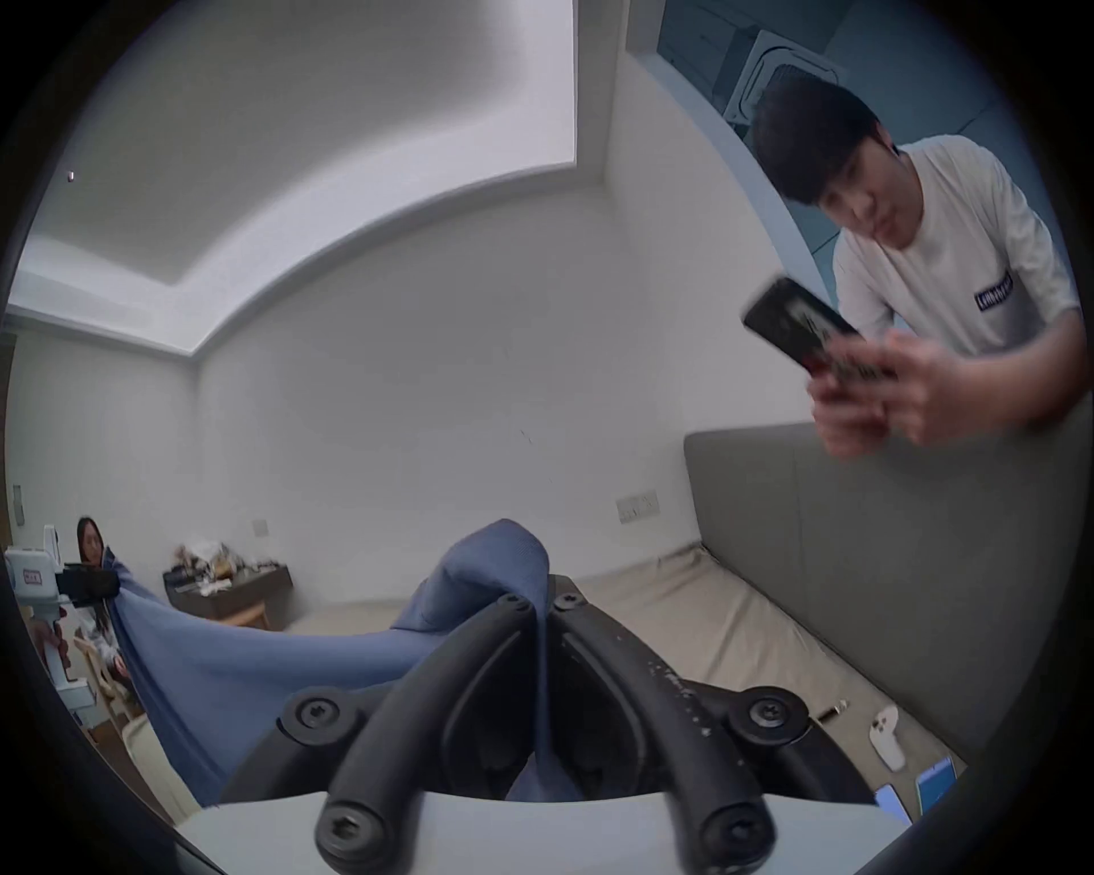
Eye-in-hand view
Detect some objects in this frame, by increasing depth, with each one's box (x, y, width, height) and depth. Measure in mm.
beige bed sheet: [575, 546, 389, 274], 745 mm
beige bed sheet: [285, 599, 122, 37], 1203 mm
white wall socket: [616, 490, 43, 34], 1317 mm

